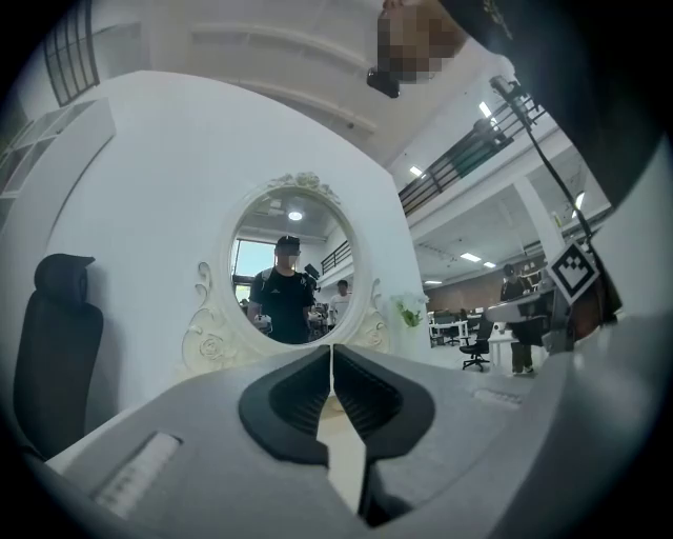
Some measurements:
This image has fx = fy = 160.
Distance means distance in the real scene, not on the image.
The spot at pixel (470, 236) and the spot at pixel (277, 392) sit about 446.0 cm from each other.
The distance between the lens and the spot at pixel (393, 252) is 77.4 cm.
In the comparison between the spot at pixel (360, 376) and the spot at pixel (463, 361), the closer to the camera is the spot at pixel (360, 376).
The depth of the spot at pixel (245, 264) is 46.6 cm.
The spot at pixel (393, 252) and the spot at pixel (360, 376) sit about 76.6 cm from each other.
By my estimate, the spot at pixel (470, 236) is 303.9 cm from the camera.
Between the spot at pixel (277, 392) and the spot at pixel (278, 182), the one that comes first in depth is the spot at pixel (277, 392).
